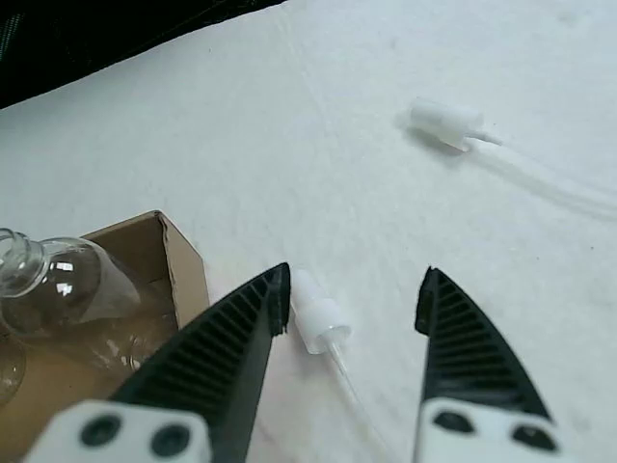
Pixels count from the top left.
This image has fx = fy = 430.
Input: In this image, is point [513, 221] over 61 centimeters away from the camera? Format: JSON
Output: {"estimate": false}
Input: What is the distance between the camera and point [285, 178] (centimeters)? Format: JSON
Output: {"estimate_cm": 29.8}
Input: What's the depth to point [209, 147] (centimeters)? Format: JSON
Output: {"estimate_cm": 33.4}
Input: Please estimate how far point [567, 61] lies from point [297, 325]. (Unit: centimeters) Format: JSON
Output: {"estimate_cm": 26.9}
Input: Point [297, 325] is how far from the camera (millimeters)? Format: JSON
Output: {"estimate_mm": 222}
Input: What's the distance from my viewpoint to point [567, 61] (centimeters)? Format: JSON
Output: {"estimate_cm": 31.1}
